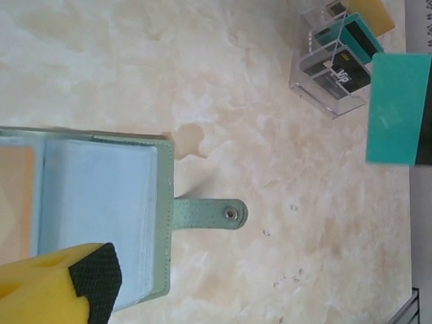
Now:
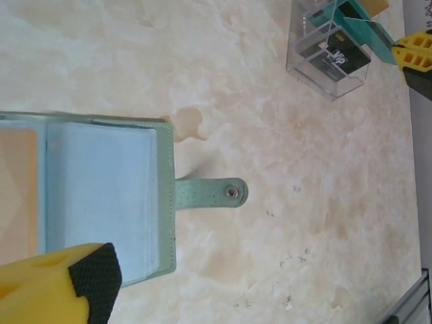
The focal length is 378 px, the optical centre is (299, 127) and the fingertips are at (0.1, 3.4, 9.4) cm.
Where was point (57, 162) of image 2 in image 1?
[54, 181]
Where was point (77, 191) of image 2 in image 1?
[74, 211]
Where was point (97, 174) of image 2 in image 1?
[95, 193]
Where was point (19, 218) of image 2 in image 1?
[11, 240]
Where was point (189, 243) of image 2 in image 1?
[184, 264]
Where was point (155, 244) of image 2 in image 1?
[150, 265]
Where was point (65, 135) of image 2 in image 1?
[64, 152]
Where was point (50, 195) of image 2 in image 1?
[45, 215]
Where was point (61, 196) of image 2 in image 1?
[56, 216]
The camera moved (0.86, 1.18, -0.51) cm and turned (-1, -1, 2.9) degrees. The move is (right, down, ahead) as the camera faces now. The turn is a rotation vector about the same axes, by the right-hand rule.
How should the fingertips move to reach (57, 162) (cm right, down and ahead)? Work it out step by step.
Same point in image 1: (54, 181)
Lens distortion: small
With the camera's turn undone = (54, 181) rotated by (1, 1, -2.9) degrees = (67, 186)
Shift in y = 186 - 162 = 24 px
Pixels from centre = 186 - 127 = 59 px
Depth = (focal length * move down - pixels from centre * move ahead) / shift = (378 * 1.18 - 59 * (-0.51)) / 24 = (446.04 - (-30.09)) / 24 = 476.13 / 24 = 19.8 cm
Right of the camera = (x - centre x) * depth / focal length = (57 - 299) * 19.8 / 378 = -12.7 cm
Down from the camera = (y - centre y) * depth / focal length = (162 - 127) * 19.8 / 378 = 1.8 cm
From the fingertips = (right, down, depth) - fingertips = (-12.7, 1.8, 19.8) - (0.1, 3.4, 9.4) = (-12.8, -1.6, 10.4) cm
Would the fingertips close on that exact spot? no
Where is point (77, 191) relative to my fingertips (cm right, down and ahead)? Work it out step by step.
Same point in image 1: (74, 211)
Lens distortion: small
With the camera's turn undone = (74, 211) rotated by (1, 1, -2.9) degrees = (88, 214)
Shift in y = 214 - 191 = 23 px
Pixels from centre = 214 - 127 = 87 px
Depth = (focal length * move down - pixels from centre * move ahead) / shift = (378 * 1.18 - 87 * (-0.51)) / 23 = (446.04 - (-44.37)) / 23 = 490.41 / 23 = 21.3 cm
Right of the camera ~ -12.7 cm
Down from the camera ~ 3.7 cm
From the fingertips = (right, down, depth) - fingertips = (-12.7, 3.7, 21.3) - (0.1, 3.4, 9.4) = (-12.8, 0.3, 11.9) cm
Would the fingertips close on that exact spot? no
